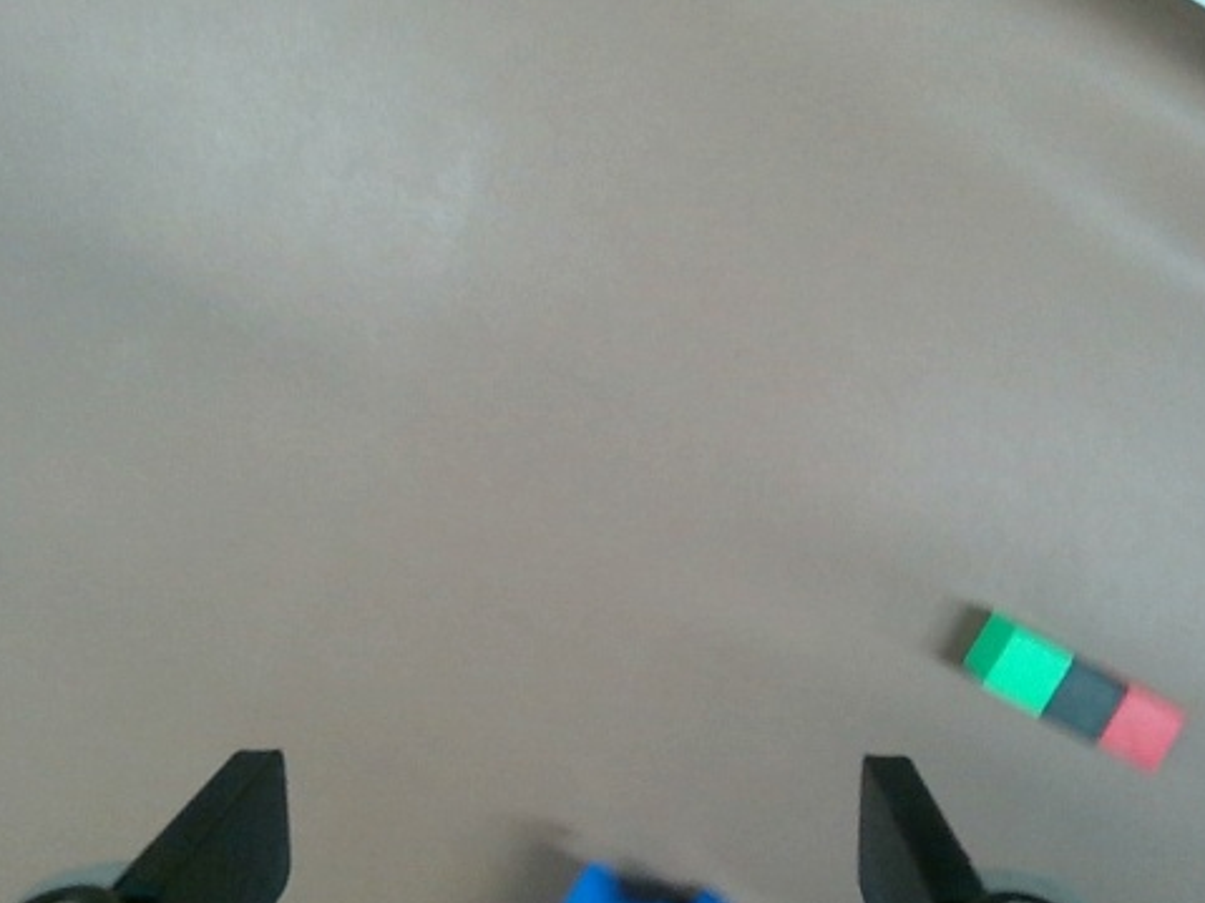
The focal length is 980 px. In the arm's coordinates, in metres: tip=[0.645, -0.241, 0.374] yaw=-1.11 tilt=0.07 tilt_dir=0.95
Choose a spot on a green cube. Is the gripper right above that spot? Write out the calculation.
Green cube: pixel (1022, 665)
Where the gripper would land: (642, 544)
Gap right in the picture ≈ 0.195 m
Gap up in the picture ≈ -0.062 m
Picture right, in the arm's axes = (cos(yaw), sin(yaw)) = (cos(-1.11), sin(-1.11)) = (0.445, -0.896)
Picture up, in the arm's axes = (-sin(yaw), cos(yaw)) = (0.896, 0.445)
Move = gap right × picture right + gap up × picture up = 0.195 × (0.445, -0.896) + (-0.062) × (0.896, 0.445) = (0.031, -0.202) m
Target = tip + move = (0.645, -0.241) + (0.031, -0.202) = (0.676, -0.443) m
Length of the move = √(0.031² + (-0.202)²) = 0.204 m
Lined up (within 0.02 m)? 0.204 ≥ 0.02, so no
